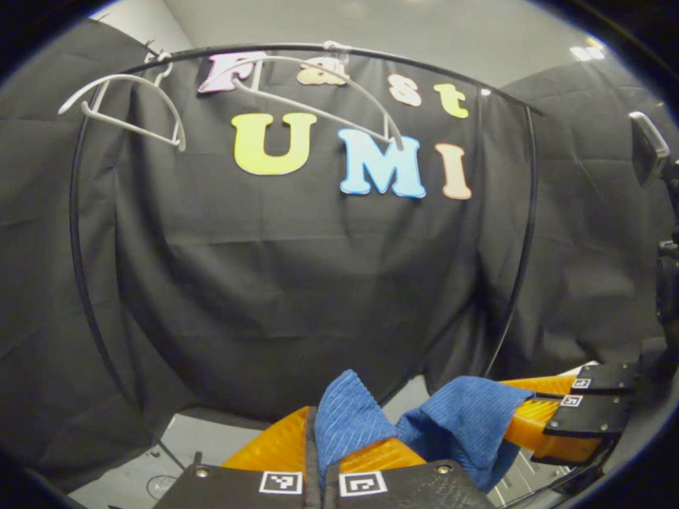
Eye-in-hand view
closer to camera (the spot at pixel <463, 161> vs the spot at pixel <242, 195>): The spot at pixel <242, 195>.
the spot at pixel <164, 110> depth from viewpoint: 76 cm.
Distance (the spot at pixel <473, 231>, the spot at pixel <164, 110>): 153 cm.
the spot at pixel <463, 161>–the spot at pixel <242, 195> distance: 107 cm.
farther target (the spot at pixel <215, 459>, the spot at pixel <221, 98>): The spot at pixel <221, 98>.
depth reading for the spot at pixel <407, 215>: 107 cm.
